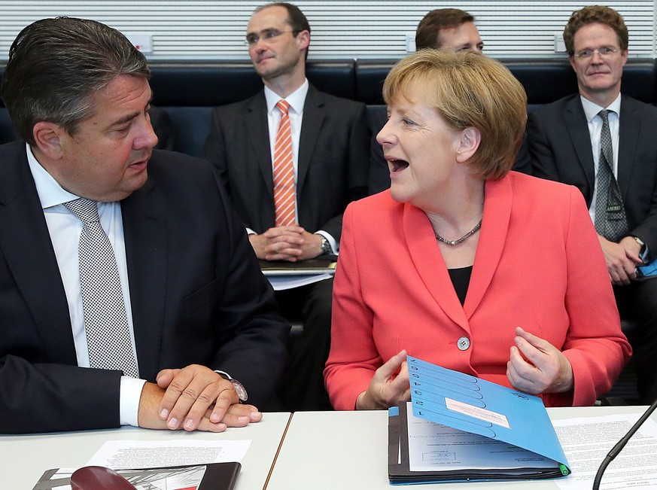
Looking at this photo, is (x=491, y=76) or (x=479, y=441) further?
(x=491, y=76)

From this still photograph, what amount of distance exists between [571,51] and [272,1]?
1.51 metres

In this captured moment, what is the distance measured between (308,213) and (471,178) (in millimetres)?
1572

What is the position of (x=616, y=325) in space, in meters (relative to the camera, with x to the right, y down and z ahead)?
(0.63, 0.18, 1.56)

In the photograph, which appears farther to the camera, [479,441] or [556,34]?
[556,34]

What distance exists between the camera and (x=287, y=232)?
2.74 m

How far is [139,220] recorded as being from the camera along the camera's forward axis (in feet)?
5.21

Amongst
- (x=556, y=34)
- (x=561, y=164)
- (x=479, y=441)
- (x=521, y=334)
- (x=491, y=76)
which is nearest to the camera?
(x=479, y=441)

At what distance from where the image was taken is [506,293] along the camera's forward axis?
1510 millimetres

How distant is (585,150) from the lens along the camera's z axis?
9.99 ft

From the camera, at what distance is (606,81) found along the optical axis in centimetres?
308

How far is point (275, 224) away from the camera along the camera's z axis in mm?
3152

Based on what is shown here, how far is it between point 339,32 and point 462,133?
2.31 meters

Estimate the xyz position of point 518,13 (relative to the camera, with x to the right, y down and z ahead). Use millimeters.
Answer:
(978, -1186, 3682)

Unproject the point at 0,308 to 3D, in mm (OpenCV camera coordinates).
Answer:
(-657, 127, 1437)

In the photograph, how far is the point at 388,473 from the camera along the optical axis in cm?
102

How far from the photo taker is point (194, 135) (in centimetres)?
343

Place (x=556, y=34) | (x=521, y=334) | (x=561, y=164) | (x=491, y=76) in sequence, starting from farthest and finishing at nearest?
1. (x=556, y=34)
2. (x=561, y=164)
3. (x=491, y=76)
4. (x=521, y=334)

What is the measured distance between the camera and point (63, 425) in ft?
4.15

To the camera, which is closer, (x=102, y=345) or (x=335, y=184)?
(x=102, y=345)

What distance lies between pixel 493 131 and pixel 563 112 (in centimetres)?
175

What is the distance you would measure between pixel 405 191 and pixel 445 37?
1.85 meters

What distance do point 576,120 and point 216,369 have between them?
7.16 ft
